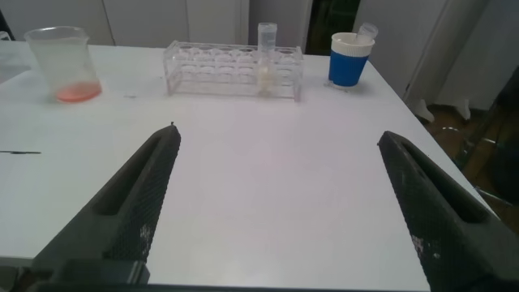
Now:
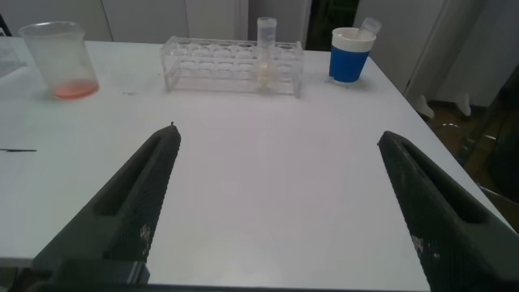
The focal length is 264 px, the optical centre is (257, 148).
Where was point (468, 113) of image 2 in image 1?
[467, 117]
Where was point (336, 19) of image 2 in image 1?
[337, 23]
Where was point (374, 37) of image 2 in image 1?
[372, 42]
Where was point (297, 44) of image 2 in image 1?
[297, 48]
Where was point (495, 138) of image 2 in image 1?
[495, 141]
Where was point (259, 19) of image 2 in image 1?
[260, 25]
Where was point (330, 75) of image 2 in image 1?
[329, 78]
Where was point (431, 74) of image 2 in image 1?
[430, 78]
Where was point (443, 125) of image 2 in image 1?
[443, 128]
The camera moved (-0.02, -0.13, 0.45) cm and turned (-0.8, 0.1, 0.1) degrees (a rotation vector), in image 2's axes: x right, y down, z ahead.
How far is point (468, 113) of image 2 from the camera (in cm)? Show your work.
Same point in image 1: (467, 117)
Lens distortion: small
With the camera's turn undone = (467, 117) rotated by (0.8, -0.1, -0.1) degrees = (467, 113)
Parallax in x = 467 - 468 = -1 px, too small to triangulate
Depth: about 170.2 cm
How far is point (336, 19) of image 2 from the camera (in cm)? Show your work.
Same point in image 1: (337, 23)
Lens distortion: small
With the camera's turn undone = (337, 23) rotated by (0.8, -0.1, -0.1) degrees = (337, 18)
Parallax in x = 337 - 336 = 1 px, too small to triangulate
Depth: about 253.4 cm
